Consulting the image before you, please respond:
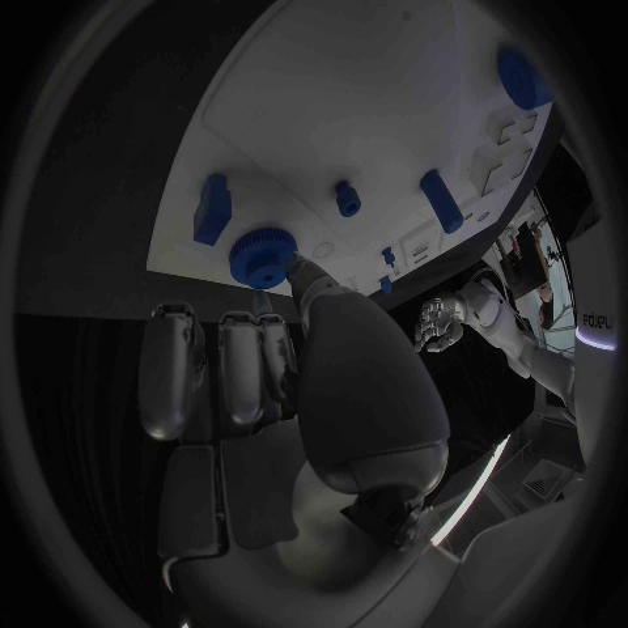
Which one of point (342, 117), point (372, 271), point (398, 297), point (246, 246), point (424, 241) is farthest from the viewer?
point (398, 297)

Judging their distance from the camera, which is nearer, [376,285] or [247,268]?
[247,268]

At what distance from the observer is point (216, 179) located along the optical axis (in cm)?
7.4

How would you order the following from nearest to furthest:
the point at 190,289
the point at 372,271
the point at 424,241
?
the point at 190,289
the point at 424,241
the point at 372,271

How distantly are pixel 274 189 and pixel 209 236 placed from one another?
0.047m

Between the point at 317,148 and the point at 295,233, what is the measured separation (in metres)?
0.072

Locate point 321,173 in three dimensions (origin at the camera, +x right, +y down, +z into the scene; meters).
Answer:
(0.007, -0.062, 0.087)

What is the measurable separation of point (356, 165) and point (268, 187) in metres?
0.054

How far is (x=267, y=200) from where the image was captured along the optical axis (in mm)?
105

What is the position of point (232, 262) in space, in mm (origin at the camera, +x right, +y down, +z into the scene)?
(-60, -32, 128)

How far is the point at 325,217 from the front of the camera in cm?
11.9

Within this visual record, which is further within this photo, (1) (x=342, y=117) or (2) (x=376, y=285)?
(2) (x=376, y=285)

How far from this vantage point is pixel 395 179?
0.330ft

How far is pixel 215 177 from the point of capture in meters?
0.075

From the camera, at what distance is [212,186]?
72 millimetres

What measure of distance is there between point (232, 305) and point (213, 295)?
37 mm

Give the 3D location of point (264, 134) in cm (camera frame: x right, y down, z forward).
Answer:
(-1.9, -6.2, 6.0)

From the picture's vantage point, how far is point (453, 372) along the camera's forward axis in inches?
32.32

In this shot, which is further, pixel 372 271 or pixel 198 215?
pixel 372 271

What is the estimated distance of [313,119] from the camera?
60 millimetres

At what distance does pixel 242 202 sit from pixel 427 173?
13.0cm

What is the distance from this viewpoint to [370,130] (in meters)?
0.068

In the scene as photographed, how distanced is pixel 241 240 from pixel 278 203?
0.037 metres
